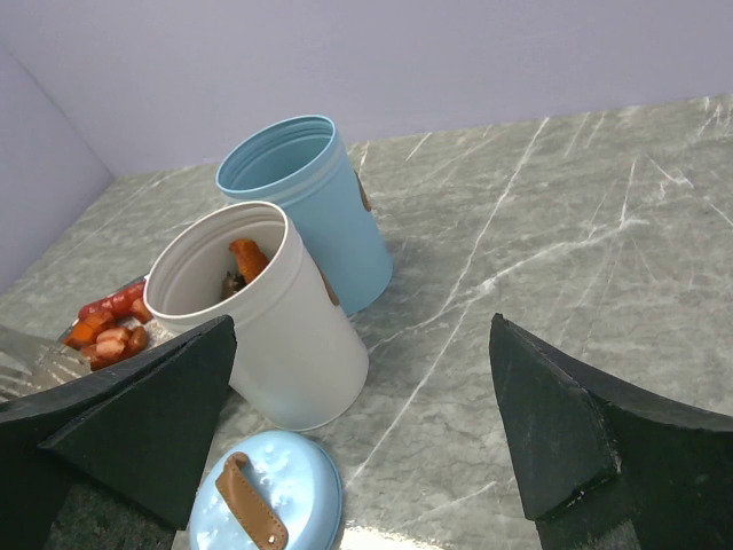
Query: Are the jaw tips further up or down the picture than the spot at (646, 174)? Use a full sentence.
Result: In the picture, the jaw tips appear further down.
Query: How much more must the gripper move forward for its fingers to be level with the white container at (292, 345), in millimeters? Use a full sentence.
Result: Moving straight along its axis, the tool tip reaches the level of the white container at (292, 345) after 73 mm.
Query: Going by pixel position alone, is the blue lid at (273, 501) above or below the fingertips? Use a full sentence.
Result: In the frame, the blue lid at (273, 501) is below the fingertips.
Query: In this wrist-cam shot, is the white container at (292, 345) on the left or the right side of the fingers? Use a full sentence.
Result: To grasp the white container at (292, 345), the jaws have to slide left.
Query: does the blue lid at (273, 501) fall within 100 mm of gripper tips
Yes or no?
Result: No.
